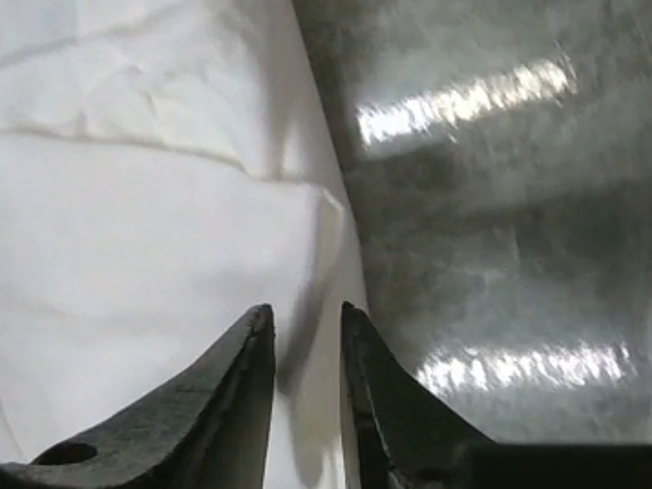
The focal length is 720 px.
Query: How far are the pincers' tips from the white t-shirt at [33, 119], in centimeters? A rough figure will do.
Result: 13cm.
